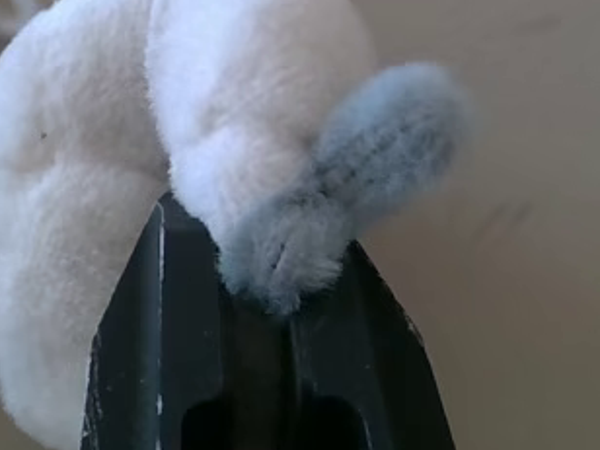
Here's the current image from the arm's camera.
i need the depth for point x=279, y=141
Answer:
98 mm, roughly.
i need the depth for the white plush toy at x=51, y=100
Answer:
114 mm, roughly.
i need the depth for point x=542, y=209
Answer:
151 mm, roughly.
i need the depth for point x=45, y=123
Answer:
115 mm, roughly.
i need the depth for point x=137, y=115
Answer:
114 mm, roughly.
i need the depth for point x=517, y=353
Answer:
144 mm, roughly.
